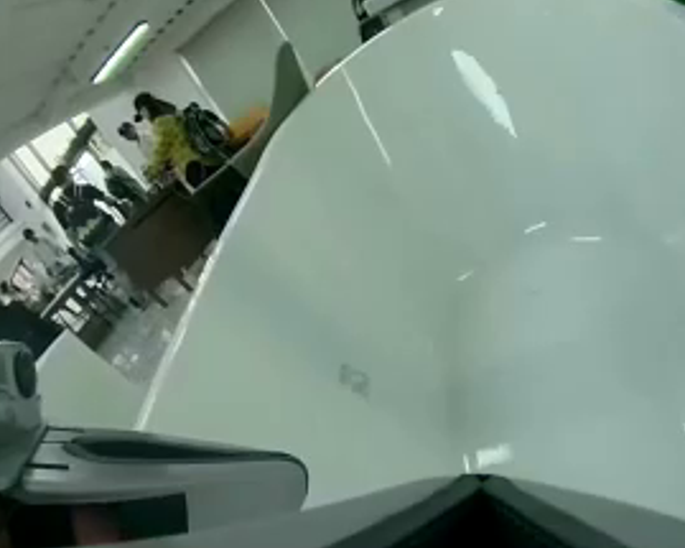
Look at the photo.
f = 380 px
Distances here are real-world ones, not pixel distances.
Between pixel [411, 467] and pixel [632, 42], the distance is 67.2 cm.
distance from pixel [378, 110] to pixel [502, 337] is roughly 57.9 cm
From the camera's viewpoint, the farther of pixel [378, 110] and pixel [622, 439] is pixel [378, 110].
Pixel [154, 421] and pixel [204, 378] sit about 7.2 cm from each other.
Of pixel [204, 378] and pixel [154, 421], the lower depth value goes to pixel [154, 421].
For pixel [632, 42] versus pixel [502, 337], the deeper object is pixel [502, 337].
